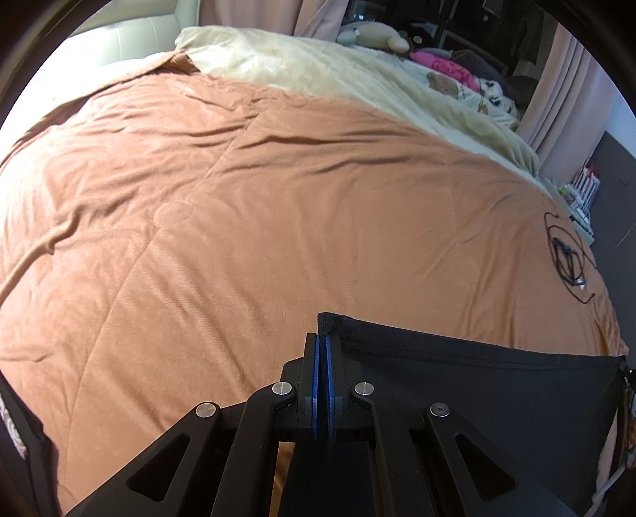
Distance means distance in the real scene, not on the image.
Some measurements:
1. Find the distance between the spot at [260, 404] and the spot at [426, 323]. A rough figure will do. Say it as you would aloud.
Two hundred seven millimetres.
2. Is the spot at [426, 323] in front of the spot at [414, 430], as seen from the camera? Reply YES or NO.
NO.
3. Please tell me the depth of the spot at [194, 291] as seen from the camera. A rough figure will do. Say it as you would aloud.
Two hundred seven millimetres.
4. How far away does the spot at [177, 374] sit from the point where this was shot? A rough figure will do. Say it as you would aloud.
One hundred sixty millimetres.
